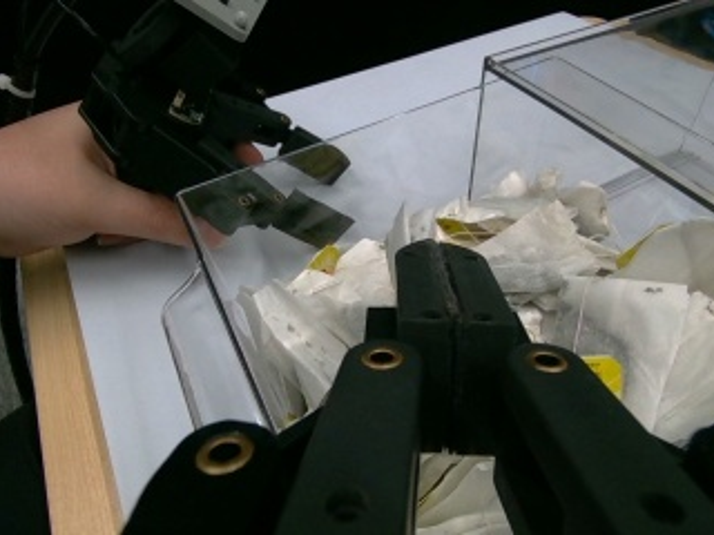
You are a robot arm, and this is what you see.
How far back from the lens is the tea bags near 639,310?
A. 680mm
B. 69mm
C. 317mm
D. 148mm
=> D.
Which of the two, the point at 605,511 or the point at 201,30, is further from the camera?
A. the point at 201,30
B. the point at 605,511
=> A.
Is the separation between the point at 393,373 and the camera under 100mm?
A. No
B. Yes
=> B.
The point at 7,440 closer than the point at 666,342?
A. Yes
B. No
=> B.
